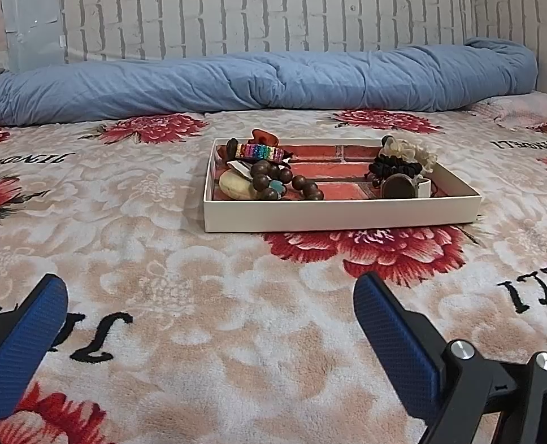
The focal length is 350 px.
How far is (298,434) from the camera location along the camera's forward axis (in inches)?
6.46

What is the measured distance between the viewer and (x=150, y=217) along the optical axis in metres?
0.372

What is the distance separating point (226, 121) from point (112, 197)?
1.452 feet

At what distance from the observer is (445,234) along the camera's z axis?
369mm

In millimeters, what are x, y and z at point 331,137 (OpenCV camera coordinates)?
(118, -162, 669)

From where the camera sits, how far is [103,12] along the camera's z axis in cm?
104.9

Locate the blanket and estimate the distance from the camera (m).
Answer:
(152, 385), 0.188 m

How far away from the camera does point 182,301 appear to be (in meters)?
0.261

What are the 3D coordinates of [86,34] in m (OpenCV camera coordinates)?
(-0.713, -0.731, 1.076)

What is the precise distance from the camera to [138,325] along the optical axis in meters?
0.232

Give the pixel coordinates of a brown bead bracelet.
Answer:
[279,181]

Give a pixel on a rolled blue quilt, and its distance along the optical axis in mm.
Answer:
(254, 91), 888 mm

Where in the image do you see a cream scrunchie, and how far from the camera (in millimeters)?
(412, 152), 469 millimeters

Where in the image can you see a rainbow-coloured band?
(256, 152)

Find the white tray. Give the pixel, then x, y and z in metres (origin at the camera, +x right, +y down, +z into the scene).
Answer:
[338,210], at (0.067, -0.010, 0.352)

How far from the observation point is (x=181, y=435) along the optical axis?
15.8cm

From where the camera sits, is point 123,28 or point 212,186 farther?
point 123,28

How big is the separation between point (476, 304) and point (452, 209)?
145 millimetres

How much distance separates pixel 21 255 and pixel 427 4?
5.434 ft

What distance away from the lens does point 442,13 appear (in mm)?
1245

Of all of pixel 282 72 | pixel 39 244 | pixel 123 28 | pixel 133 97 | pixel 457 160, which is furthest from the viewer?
pixel 123 28

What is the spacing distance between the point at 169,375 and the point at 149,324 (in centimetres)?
5.0

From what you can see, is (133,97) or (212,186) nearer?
(212,186)
